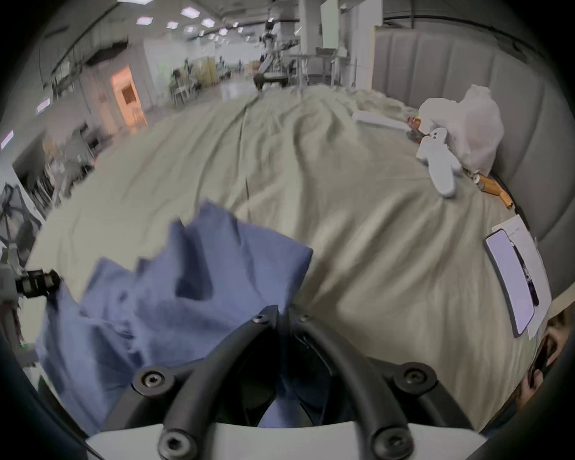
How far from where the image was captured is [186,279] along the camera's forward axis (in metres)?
0.145

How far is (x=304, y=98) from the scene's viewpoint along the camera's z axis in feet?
1.628

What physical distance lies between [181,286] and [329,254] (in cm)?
14.2

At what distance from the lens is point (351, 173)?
232 mm

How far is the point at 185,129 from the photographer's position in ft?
1.433

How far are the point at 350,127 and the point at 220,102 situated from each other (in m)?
0.624

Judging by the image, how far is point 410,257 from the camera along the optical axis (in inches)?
6.02

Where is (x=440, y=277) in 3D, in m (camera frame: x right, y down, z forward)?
(0.156, 0.049, 0.134)

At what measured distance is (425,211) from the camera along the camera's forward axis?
0.186 m

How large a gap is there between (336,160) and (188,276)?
24.9cm

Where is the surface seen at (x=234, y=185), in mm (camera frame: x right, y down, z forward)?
(-74, -61, 234)

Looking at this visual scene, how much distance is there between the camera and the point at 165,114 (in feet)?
10.827

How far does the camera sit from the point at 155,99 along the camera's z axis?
12.600ft

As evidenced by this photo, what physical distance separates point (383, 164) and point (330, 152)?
8.8 cm

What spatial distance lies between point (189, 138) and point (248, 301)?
0.440m

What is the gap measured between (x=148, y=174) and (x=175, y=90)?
20.803 ft

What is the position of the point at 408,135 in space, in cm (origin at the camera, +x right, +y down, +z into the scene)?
(27.6, -21.6, 30.9)

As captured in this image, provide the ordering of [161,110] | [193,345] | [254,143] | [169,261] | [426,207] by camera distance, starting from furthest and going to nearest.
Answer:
[161,110], [254,143], [426,207], [169,261], [193,345]

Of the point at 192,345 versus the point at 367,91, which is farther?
the point at 367,91

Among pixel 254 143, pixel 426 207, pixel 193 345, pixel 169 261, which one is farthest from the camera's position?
pixel 254 143

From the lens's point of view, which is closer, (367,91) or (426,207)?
(426,207)

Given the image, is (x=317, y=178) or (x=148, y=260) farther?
(x=317, y=178)

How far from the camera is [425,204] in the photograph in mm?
193
